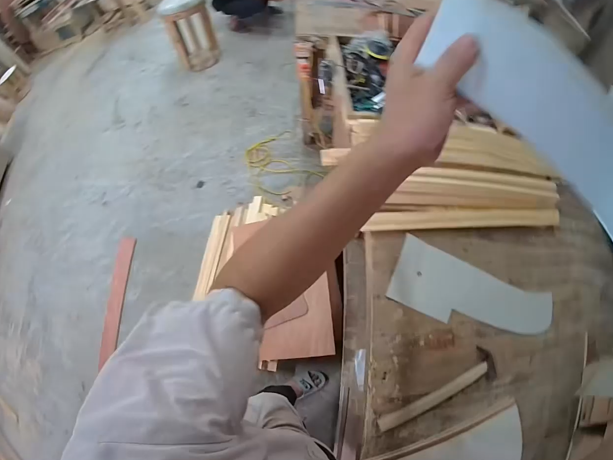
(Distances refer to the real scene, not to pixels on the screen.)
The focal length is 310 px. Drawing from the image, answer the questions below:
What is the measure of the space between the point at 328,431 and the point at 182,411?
1316 millimetres

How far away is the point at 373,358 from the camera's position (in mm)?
639

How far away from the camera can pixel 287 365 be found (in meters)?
1.221

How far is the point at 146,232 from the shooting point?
57.71 inches

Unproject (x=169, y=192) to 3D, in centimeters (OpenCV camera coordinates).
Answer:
(-73.5, -21.2, 153.0)

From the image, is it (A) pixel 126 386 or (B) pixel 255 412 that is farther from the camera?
(B) pixel 255 412

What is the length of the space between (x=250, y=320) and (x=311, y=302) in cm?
91.4

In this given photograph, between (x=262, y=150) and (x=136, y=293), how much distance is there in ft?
3.335

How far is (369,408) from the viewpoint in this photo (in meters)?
0.591

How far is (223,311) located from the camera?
0.264 metres

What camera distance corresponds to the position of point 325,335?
1.119 meters

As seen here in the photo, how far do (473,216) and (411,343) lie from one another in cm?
34.1

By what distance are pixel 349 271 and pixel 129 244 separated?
1.137 metres

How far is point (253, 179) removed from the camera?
1592 mm

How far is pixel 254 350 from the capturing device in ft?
0.835

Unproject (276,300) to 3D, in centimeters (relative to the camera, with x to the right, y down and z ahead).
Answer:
(-3.0, 7.1, 30.4)

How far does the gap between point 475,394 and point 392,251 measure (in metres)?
0.431

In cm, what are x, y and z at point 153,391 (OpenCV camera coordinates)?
(-9.9, 10.9, 16.4)

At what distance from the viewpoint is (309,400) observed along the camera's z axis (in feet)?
3.919
